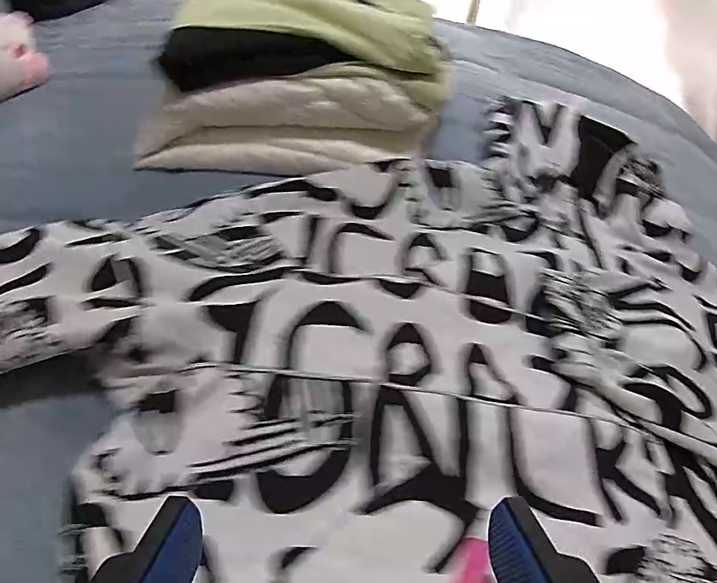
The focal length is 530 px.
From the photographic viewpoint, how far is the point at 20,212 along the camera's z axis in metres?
0.397

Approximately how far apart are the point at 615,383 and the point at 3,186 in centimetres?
56.8

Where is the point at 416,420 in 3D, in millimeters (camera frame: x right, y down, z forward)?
(32, 70, 279)

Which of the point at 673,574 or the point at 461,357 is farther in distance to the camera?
the point at 461,357

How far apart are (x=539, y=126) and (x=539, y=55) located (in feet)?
2.057

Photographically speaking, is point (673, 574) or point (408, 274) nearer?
point (673, 574)

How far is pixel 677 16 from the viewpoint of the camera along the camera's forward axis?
1.067 m

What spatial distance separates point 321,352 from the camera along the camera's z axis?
30.0 centimetres

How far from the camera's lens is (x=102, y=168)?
467 millimetres

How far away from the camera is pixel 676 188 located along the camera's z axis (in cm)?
67.8

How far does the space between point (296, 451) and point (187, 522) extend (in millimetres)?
159

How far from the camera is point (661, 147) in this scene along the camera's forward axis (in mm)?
801

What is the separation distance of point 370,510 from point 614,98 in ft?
3.386

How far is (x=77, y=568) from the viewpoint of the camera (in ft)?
0.534

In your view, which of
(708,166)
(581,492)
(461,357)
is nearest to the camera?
(581,492)

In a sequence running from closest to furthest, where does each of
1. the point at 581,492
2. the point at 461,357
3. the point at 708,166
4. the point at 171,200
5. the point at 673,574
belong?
the point at 673,574 → the point at 581,492 → the point at 461,357 → the point at 171,200 → the point at 708,166

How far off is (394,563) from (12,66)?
2.501 feet

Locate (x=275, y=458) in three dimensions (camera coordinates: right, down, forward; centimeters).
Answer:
(-4.2, 8.4, 25.0)

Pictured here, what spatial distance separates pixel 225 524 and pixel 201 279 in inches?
6.52

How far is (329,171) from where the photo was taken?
1.552 ft

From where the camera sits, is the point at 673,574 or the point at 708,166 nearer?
the point at 673,574

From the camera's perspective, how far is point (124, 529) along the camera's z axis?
7.62 inches

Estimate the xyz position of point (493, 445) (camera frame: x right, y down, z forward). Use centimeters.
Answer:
(7.7, 8.4, 27.6)
